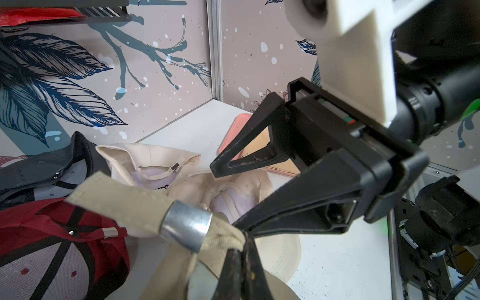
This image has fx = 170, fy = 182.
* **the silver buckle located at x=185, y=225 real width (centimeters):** 2
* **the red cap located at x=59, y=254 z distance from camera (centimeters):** 30
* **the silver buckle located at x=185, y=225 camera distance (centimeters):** 8
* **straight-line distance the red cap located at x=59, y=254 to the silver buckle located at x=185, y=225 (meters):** 0.39
